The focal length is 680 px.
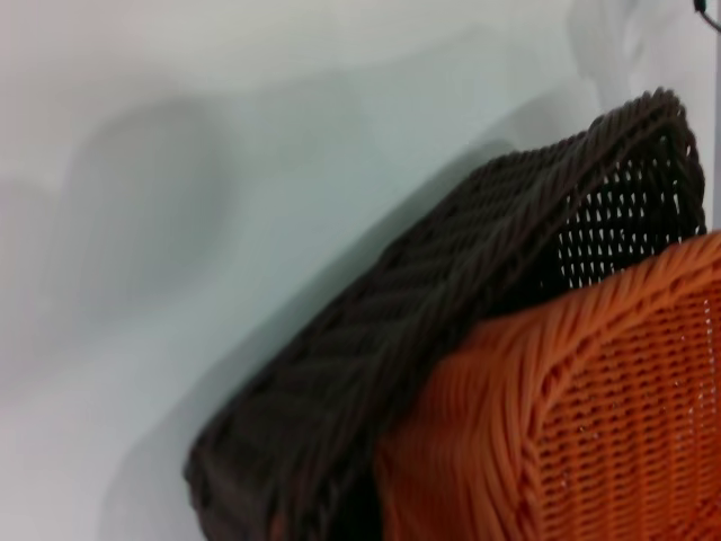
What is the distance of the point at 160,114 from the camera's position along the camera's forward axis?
22.6 centimetres

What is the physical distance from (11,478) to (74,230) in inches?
3.09

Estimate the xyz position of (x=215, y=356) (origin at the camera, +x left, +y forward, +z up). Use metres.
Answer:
(0.058, 0.258, -0.032)

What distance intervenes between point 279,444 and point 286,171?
0.374 ft

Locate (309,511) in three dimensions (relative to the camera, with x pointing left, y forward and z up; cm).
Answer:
(1.5, 17.0, -5.9)

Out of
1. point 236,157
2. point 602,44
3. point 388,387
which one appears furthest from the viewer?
point 602,44

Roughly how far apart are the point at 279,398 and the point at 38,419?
0.245 ft

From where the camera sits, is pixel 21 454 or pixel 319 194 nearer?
pixel 21 454

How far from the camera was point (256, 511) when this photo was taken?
6.91 inches

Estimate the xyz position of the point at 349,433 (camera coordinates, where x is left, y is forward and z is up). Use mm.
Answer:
(5, 179, -42)

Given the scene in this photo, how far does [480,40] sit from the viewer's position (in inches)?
13.57

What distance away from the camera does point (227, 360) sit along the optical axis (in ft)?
0.861

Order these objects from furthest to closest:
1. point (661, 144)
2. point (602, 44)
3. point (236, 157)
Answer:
point (602, 44) → point (661, 144) → point (236, 157)

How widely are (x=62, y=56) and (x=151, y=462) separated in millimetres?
139

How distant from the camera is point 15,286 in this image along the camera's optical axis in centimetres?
20.3

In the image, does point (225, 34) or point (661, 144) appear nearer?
point (225, 34)

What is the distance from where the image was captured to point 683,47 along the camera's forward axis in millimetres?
537

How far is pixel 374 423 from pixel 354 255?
0.415ft

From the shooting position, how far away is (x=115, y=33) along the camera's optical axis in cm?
21.0

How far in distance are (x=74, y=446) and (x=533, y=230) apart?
0.170 m

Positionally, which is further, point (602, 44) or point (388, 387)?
point (602, 44)

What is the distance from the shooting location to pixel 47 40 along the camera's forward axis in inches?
7.75

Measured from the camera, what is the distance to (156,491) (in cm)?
24.9
